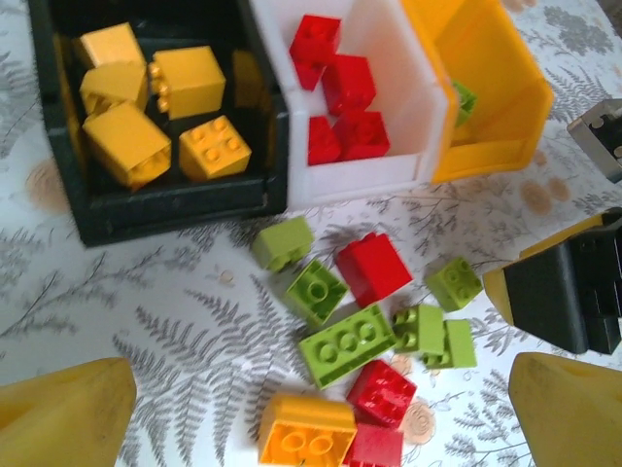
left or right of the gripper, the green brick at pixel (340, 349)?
right
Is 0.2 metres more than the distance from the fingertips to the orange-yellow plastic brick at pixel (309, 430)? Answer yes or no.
yes
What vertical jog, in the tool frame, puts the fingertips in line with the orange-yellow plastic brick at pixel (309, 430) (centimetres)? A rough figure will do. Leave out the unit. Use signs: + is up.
-12
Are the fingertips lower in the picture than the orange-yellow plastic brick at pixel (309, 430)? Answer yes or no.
no
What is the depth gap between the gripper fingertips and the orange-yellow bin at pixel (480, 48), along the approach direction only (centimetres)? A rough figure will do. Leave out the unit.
33
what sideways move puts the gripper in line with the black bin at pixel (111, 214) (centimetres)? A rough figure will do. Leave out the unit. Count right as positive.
-11
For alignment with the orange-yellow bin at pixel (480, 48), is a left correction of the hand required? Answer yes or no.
no
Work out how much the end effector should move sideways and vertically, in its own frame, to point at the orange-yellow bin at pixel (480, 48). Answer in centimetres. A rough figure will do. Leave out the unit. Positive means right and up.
[16, 8]
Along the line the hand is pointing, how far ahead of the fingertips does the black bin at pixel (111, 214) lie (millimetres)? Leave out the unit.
116
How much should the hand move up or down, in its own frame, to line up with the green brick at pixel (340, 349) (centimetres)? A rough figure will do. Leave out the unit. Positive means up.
-10
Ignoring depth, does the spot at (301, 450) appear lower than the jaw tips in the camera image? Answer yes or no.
yes
